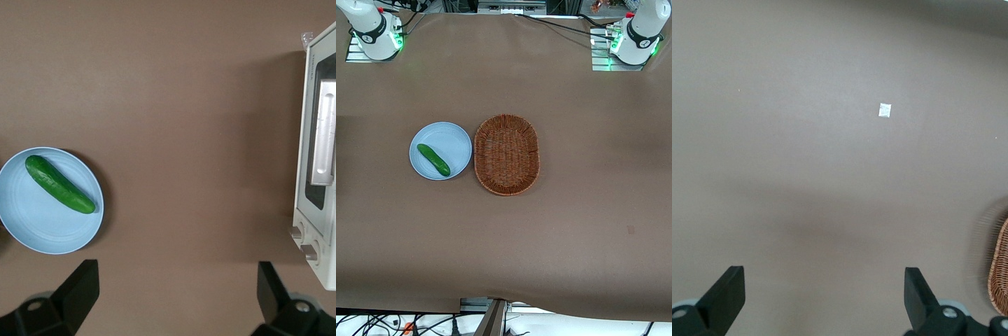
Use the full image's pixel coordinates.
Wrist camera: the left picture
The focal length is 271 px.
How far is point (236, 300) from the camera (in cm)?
58.4
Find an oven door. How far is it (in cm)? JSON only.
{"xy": [320, 144], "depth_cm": 33.8}
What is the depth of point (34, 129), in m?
0.534
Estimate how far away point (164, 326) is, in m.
0.601
